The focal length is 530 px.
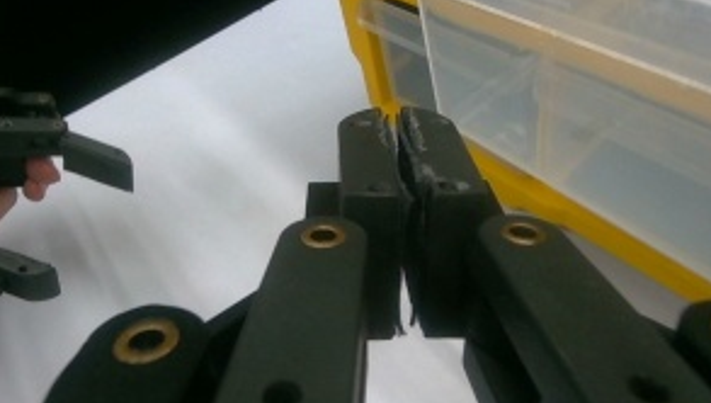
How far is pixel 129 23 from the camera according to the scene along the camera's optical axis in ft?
2.67

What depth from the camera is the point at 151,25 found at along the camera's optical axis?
83.6 cm

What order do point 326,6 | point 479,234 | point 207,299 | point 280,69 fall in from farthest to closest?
point 326,6, point 280,69, point 207,299, point 479,234

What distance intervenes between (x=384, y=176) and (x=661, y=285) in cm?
23.3

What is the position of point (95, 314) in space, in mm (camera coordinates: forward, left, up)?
(322, 157, -68)

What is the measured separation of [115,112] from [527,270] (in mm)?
469

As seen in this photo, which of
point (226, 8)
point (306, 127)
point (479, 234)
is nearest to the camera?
point (479, 234)

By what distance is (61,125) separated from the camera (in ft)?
0.88

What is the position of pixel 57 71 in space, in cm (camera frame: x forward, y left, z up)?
(78.1, 45.1, 19.6)

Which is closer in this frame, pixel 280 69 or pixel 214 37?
pixel 280 69

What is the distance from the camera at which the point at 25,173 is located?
28.1 cm

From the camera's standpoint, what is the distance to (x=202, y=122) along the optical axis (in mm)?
428

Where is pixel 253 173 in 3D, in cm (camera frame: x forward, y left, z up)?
(37.8, 7.3, 2.0)

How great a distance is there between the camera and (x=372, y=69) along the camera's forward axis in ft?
1.12

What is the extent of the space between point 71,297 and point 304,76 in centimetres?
24.1

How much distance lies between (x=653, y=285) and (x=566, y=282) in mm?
236

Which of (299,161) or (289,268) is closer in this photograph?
(289,268)

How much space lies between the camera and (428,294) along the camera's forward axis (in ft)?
0.28

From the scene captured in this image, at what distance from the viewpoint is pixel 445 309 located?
0.09m

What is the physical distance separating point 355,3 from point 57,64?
0.66 m

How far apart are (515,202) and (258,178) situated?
0.18 m

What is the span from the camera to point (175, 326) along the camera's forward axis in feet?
0.20
